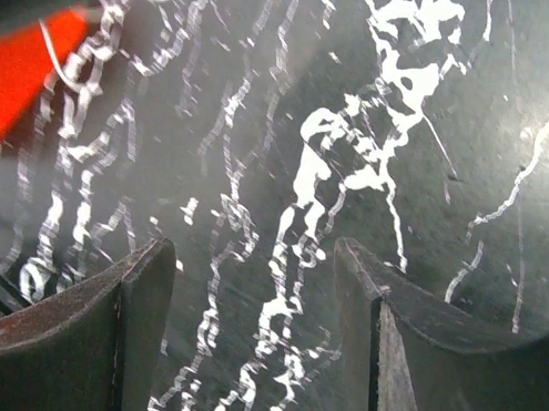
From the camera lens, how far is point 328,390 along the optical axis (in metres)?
0.245

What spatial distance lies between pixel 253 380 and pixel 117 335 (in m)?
0.190

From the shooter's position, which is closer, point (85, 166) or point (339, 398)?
point (339, 398)

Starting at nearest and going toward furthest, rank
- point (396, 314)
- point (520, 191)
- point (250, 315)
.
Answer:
point (396, 314) < point (520, 191) < point (250, 315)

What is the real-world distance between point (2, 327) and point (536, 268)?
0.193 metres

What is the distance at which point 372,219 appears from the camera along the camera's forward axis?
23.5cm

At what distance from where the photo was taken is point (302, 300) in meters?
0.254

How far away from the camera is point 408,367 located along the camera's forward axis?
69mm

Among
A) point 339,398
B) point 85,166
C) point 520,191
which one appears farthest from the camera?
point 85,166

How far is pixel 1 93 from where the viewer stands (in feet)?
1.208

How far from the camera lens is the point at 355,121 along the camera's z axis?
24.0 centimetres

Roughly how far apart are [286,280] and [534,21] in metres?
0.168

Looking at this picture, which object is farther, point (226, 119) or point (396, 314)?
point (226, 119)

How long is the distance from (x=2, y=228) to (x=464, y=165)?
37.0cm

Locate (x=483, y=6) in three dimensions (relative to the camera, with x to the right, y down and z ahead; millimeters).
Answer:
(92, -89, 209)

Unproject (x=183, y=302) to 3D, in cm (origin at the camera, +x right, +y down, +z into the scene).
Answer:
(-5.6, 6.0, 29.8)

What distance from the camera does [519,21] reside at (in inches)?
7.93

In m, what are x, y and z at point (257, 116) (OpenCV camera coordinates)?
(-0.009, -0.050, 0.271)

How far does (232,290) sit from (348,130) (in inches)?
4.43

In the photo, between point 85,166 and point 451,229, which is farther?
point 85,166

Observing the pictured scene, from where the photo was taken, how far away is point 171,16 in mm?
307

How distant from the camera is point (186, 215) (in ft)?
0.976

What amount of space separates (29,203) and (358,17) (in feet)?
0.968
